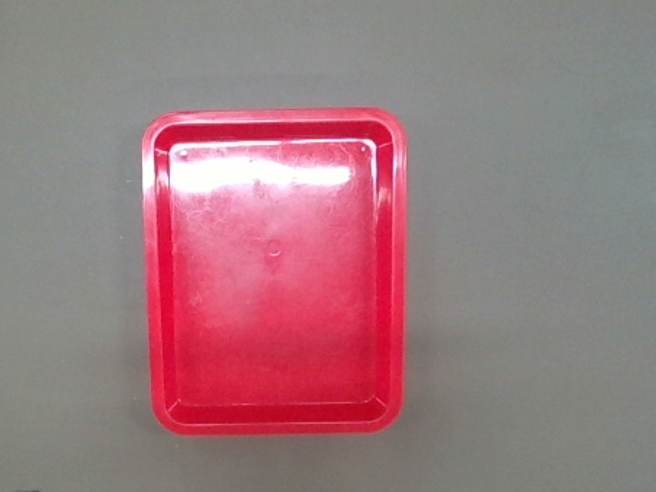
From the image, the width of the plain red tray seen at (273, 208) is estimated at 10 in.
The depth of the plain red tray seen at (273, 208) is 23 in.
